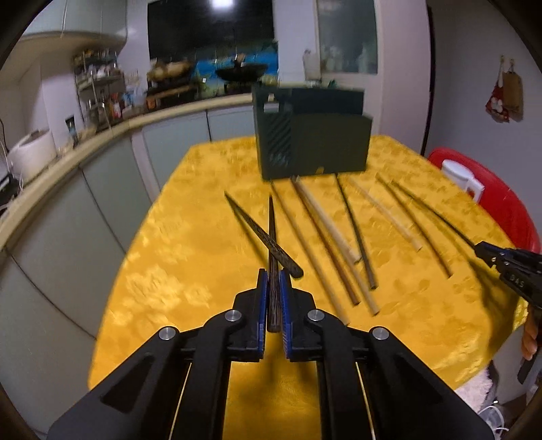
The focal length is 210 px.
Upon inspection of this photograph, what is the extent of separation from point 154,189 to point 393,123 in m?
1.310

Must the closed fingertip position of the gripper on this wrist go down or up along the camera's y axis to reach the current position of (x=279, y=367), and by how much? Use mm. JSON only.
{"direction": "down", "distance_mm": 77}

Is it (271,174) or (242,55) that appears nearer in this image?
(271,174)

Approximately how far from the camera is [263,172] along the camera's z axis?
35.3 centimetres

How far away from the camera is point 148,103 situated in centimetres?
108.8

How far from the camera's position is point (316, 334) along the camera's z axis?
0.067 m

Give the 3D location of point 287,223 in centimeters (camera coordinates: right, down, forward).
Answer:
(2.2, -0.2, 27.1)

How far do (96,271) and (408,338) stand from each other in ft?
2.853

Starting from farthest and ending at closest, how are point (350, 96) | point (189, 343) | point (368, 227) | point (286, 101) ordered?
point (350, 96) > point (286, 101) > point (368, 227) > point (189, 343)

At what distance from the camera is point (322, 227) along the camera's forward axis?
0.260 m

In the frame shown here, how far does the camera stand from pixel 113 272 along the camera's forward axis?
0.663 metres

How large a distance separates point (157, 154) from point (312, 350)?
116.4 cm

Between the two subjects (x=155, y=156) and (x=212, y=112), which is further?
(x=155, y=156)

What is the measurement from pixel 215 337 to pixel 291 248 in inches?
7.08

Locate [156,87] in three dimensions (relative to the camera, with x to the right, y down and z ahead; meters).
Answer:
(-0.622, -0.748, 0.831)

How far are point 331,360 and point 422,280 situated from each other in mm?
200

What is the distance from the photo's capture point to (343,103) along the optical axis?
1.057ft

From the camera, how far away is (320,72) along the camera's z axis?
1163 millimetres

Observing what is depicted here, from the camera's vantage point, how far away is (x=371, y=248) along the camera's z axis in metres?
0.227

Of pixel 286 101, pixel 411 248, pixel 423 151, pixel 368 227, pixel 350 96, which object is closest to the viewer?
pixel 411 248

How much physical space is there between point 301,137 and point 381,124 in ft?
2.242

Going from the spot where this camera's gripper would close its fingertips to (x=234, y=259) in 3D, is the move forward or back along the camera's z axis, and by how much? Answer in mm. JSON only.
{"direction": "forward", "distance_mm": 98}

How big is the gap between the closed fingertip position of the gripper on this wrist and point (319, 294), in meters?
0.080

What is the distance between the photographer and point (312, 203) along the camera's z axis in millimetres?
301

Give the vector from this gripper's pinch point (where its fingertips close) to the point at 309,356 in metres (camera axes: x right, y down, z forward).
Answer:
(0.013, 0.010, -0.071)

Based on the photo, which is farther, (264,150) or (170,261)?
(264,150)

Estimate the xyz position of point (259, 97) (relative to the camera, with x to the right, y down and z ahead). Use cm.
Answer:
(-1.5, -18.8, 26.8)
